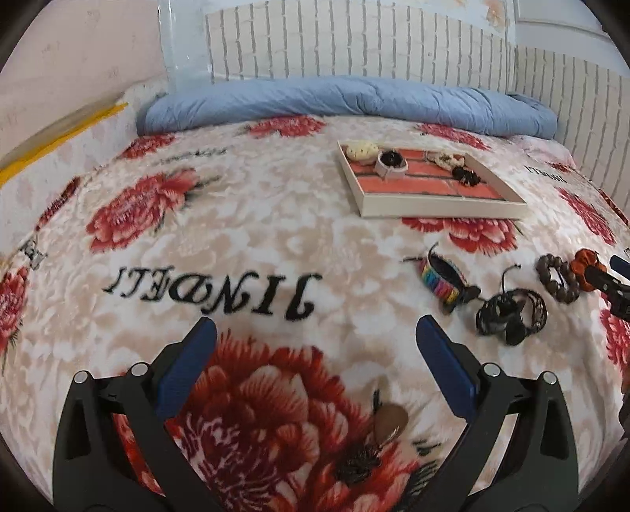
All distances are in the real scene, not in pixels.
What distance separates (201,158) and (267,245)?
1.274 feet

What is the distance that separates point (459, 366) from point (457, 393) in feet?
0.034

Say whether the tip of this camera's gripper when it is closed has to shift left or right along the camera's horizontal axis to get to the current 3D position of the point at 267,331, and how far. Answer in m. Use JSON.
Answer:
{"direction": "left", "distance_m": 0.040}

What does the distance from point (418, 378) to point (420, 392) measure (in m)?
0.013

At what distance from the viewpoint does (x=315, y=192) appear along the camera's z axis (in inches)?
14.39

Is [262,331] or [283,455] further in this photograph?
[262,331]

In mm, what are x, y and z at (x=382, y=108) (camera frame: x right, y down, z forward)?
(250, -524, 766)

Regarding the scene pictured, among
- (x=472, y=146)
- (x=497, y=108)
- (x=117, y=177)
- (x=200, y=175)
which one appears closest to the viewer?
(x=200, y=175)

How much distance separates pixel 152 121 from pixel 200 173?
66.5 centimetres

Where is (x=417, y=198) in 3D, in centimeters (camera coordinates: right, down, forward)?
(13.6, -6.9, 29.5)

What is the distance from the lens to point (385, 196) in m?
0.293

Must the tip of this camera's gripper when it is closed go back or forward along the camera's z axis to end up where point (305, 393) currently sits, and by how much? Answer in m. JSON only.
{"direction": "forward", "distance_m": 0.023}

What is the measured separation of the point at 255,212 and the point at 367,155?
23.7cm

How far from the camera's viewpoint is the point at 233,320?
20.3 centimetres

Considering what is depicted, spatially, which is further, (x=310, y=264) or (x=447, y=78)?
(x=447, y=78)

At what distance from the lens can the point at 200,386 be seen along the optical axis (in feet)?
0.496

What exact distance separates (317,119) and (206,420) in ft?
2.817

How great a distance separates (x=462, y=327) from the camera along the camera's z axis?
193mm

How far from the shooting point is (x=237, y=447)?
0.118 meters

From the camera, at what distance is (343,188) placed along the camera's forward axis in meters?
0.378

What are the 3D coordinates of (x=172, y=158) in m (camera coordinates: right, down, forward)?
(-0.397, -0.258, 0.560)

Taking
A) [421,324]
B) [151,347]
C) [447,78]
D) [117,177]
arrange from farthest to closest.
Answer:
[447,78] → [117,177] → [151,347] → [421,324]

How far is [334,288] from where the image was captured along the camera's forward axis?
0.768ft

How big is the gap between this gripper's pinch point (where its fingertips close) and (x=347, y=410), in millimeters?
84

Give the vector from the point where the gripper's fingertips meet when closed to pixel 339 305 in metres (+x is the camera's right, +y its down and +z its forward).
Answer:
(0.023, 0.015, 0.088)

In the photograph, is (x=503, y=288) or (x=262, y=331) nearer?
(x=262, y=331)

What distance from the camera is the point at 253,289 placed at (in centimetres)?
23.1
